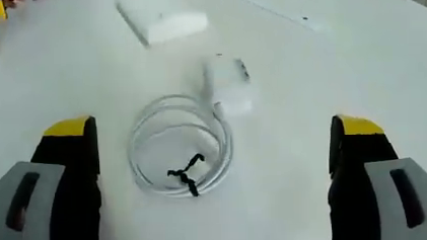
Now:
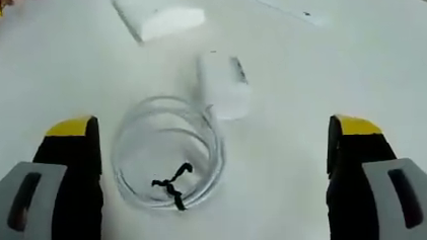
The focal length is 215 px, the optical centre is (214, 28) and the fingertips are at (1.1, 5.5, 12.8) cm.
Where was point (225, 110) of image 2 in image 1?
[232, 108]
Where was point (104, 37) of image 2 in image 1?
[111, 41]
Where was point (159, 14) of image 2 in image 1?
[164, 19]
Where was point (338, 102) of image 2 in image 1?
[337, 104]
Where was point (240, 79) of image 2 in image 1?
[244, 79]
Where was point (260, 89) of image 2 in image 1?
[263, 89]
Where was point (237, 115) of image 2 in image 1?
[243, 113]
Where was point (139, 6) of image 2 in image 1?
[143, 11]
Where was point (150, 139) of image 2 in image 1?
[163, 133]
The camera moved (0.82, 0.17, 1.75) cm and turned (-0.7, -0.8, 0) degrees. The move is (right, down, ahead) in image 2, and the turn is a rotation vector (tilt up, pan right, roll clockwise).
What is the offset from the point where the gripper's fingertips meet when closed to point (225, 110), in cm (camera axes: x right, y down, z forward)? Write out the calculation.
Match in image 1: (232, 108)
Lens distortion: small
Without the rotation = (232, 108) rotated by (0.7, 0.8, 0) degrees = (235, 105)
Parallax in x = 235 - 225 = 10 px
Pixels from centre = 235 - 214 = 21 px
Depth = (focal length * move right - pixels from centre * move ahead) / parallax = (215 * 0.82 - 21 * 1.75) / 10 = (176.3 - 36.75) / 10 = 139.55 / 10 = 14.0 cm
Right of the camera ~ 0.8 cm
Down from the camera ~ 5.6 cm
From the fingertips = (right, down, depth) - fingertips = (0.8, 5.6, 14.0) - (1.1, 5.5, 12.8) = (-0.3, 0.1, 1.2) cm
Between the fingers? maybe
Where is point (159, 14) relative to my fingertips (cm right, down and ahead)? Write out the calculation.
Match in image 1: (164, 19)
Lens distortion: small
Without the rotation = (164, 19) rotated by (0.7, 0.8, 0) degrees = (167, 16)
Parallax in x = 167 - 159 = 8 px, too small to triangulate
Estimated depth ~ 26.7 cm
Right of the camera ~ -7.0 cm
Down from the camera ~ -1.8 cm
From the fingertips = (right, down, depth) - fingertips = (-7.0, -1.8, 26.7) - (1.1, 5.5, 12.8) = (-8.1, -7.3, 13.9) cm
Between the fingers? no
